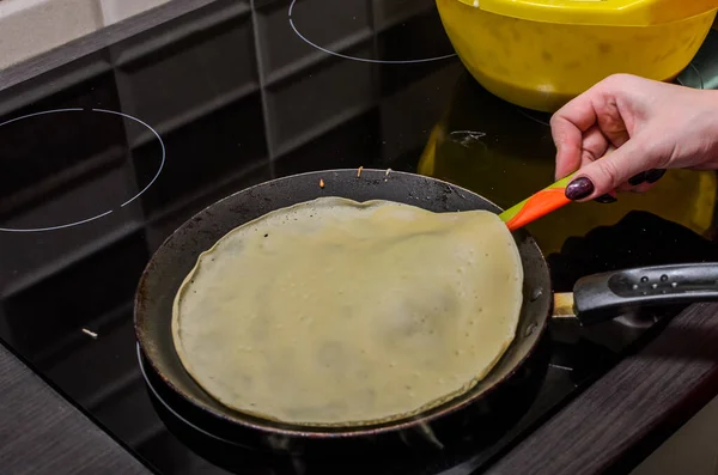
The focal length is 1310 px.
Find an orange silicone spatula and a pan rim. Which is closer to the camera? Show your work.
Orange silicone spatula: at (537, 205), depth: about 84.0 cm
Pan rim: at (334, 430), depth: about 72.0 cm
Comparison: 72.0 < 84.0
Closer: pan rim
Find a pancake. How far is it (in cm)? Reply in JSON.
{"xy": [350, 310], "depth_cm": 79.0}
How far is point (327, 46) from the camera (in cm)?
112.3
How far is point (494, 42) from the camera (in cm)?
96.8
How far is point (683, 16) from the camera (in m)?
0.93
